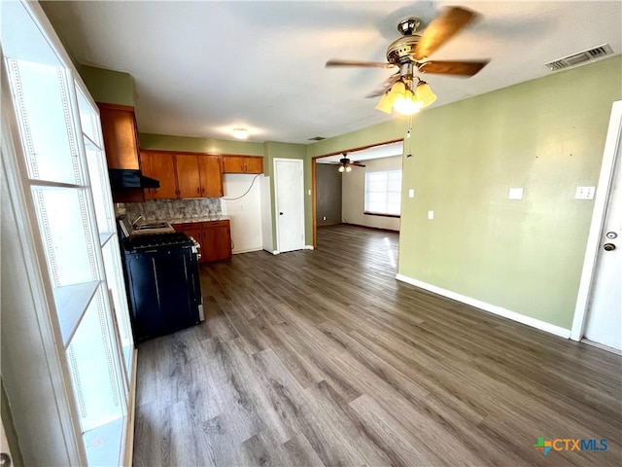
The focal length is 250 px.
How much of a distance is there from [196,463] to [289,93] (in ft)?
10.2

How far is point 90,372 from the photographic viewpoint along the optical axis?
142 cm

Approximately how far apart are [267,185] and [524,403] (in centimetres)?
503

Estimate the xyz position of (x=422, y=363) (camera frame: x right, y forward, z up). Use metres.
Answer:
(0.93, 2.09, -1.09)

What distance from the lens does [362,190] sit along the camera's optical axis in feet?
29.5

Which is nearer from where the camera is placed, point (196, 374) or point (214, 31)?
point (214, 31)

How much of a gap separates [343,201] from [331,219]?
2.74ft

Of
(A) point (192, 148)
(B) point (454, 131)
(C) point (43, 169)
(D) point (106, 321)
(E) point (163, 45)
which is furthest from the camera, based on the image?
(A) point (192, 148)

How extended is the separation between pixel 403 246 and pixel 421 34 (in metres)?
2.85

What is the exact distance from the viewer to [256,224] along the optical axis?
5957mm

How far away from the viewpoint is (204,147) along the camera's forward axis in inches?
195

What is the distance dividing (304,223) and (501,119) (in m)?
4.14

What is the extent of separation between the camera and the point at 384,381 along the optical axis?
190 centimetres

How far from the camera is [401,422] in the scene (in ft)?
5.16

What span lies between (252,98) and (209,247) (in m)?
3.11

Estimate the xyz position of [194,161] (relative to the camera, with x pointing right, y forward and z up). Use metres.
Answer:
(-2.24, 4.82, 1.38)

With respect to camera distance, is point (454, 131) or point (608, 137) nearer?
point (608, 137)

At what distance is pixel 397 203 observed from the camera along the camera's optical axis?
7.91m

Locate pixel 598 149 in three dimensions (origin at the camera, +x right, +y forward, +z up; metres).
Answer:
(2.46, 2.14, 0.72)

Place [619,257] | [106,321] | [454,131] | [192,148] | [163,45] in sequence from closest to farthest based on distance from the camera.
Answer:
[106,321], [163,45], [619,257], [454,131], [192,148]

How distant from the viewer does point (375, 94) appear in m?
2.50

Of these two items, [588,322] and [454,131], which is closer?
[588,322]

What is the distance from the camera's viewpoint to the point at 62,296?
3.85ft
